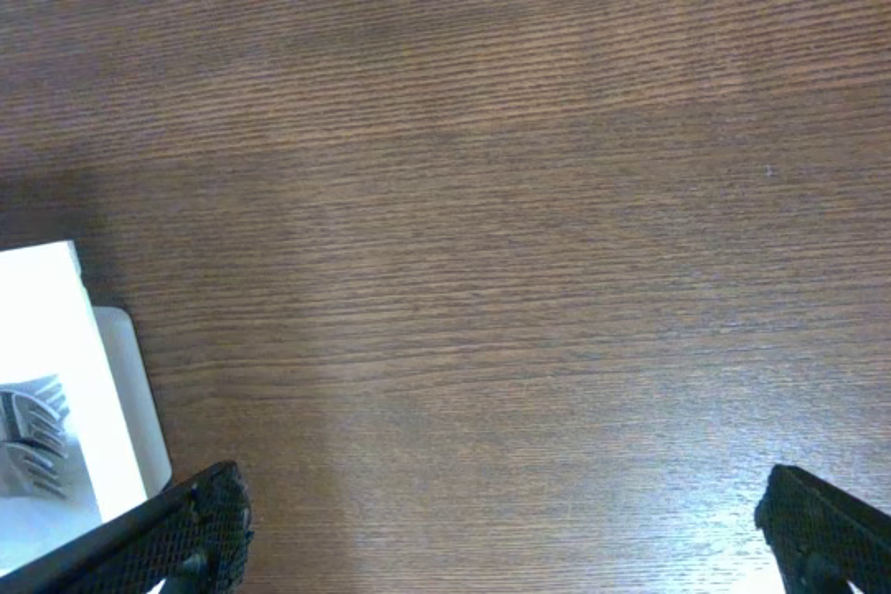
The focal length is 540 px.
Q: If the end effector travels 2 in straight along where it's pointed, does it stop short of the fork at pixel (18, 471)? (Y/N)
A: Y.
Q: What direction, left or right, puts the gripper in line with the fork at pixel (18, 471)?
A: left
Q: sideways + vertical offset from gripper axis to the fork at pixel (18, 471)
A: Left 8.4 in, down 3.8 in.
